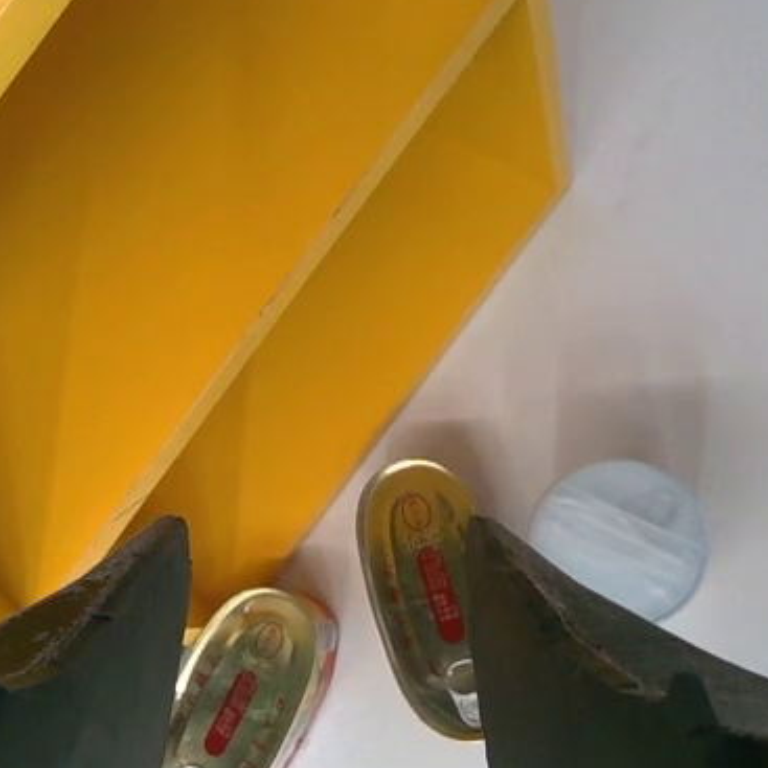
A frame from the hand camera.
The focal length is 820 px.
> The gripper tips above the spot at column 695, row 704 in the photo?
Yes.
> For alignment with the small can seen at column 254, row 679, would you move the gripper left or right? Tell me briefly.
Left!
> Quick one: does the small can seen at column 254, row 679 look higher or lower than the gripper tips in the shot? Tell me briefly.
The small can seen at column 254, row 679 is lower in the shot.
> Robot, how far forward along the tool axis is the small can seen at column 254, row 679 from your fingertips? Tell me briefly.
9.7 centimeters more.
